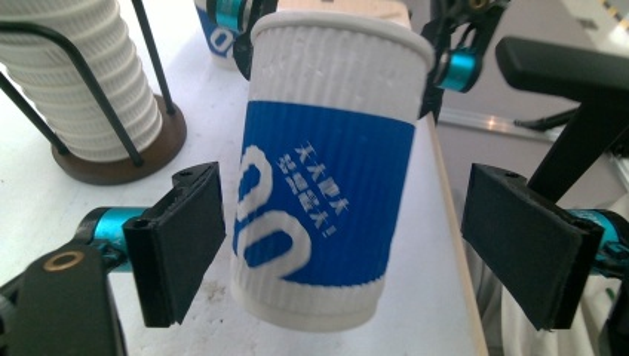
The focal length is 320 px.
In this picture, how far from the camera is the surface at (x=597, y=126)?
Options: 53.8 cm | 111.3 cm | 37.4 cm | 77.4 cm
37.4 cm
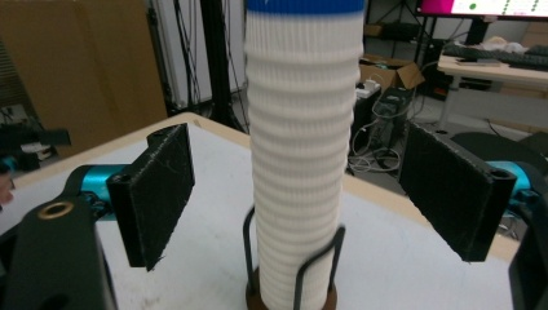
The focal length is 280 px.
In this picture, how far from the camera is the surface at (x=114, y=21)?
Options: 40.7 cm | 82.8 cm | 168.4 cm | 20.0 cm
168.4 cm
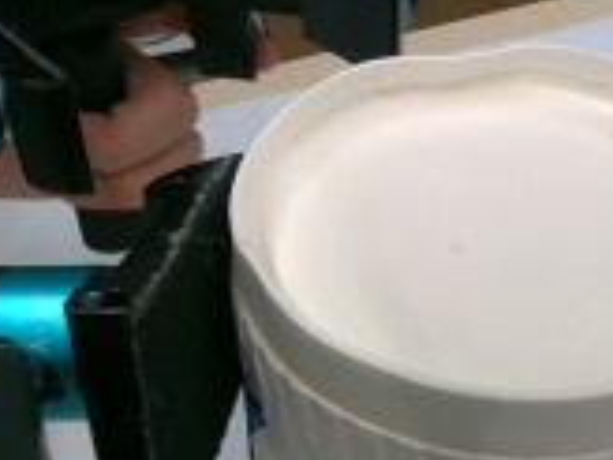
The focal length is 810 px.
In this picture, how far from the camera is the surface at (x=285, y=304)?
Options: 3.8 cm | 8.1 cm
8.1 cm
